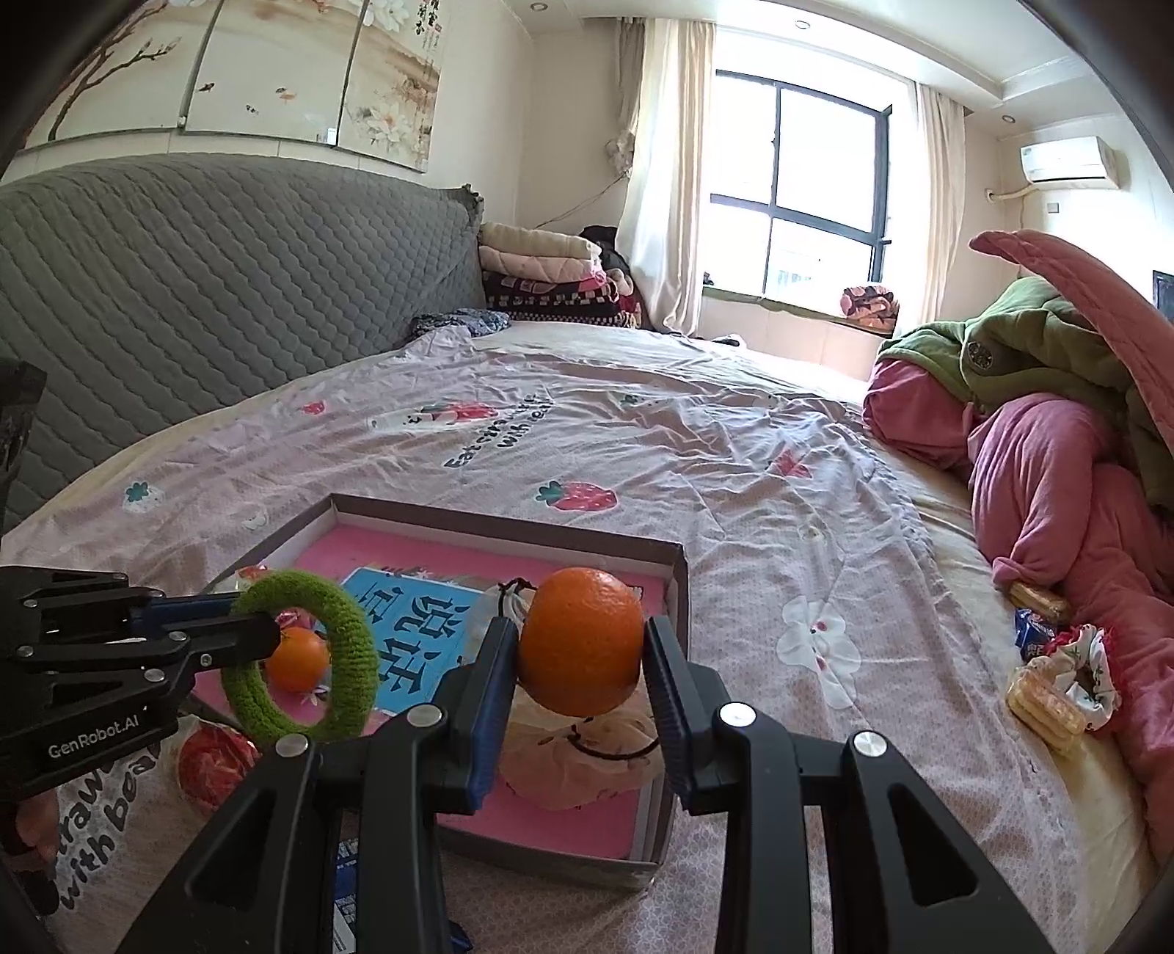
### Work out the camera-relative left/right, up/down and forward/back move that takes the orange @ x=580, y=643 to the spot where the grey headboard @ x=254, y=282 is. Report lengths in centimetres.
left 69.0, up 51.7, forward 56.5

### Considering only width, is the orange @ x=580, y=643 too wide to pass between fingers opened to 4.8 centimeters? True or false?
False.

